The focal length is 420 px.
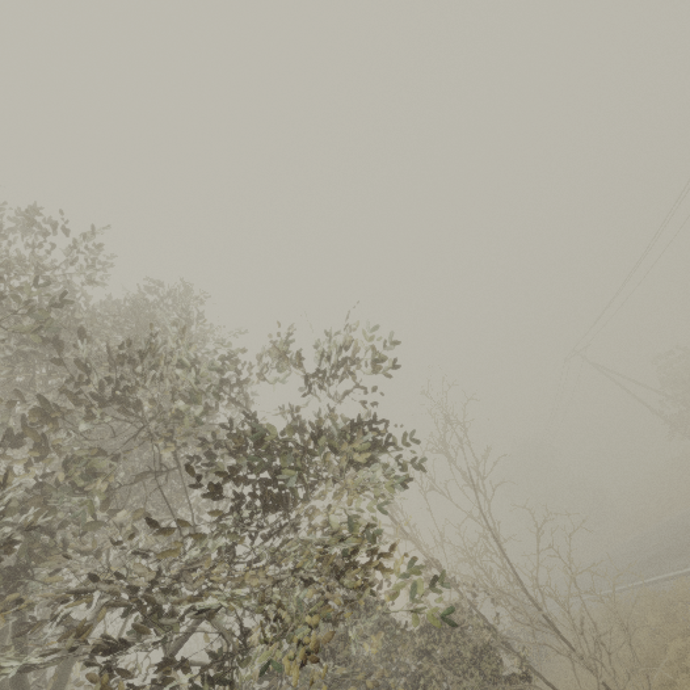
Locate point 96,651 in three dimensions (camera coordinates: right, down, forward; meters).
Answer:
(-2.39, 2.95, 3.85)

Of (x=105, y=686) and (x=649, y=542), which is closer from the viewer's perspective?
(x=105, y=686)

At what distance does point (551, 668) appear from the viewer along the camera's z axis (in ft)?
63.3

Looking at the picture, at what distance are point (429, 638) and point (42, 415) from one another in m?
9.30

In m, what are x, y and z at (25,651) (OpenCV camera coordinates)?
(-4.18, 4.01, 5.24)

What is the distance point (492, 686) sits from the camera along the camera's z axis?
28.8 ft

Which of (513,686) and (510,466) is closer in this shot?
(513,686)

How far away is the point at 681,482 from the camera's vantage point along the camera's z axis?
34.0 meters

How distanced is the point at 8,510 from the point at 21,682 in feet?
8.90

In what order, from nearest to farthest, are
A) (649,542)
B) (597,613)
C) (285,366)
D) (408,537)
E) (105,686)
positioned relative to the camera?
(105,686) → (285,366) → (408,537) → (597,613) → (649,542)

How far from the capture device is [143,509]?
5188 mm

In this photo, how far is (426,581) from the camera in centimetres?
1118

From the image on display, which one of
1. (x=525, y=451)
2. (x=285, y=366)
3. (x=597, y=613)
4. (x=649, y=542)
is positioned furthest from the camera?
(x=525, y=451)

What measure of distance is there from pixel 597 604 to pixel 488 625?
20.1 metres

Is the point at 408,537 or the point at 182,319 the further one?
the point at 408,537

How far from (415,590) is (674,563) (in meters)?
21.3

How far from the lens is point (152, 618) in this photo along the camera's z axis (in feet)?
13.9

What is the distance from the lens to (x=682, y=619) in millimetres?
13230
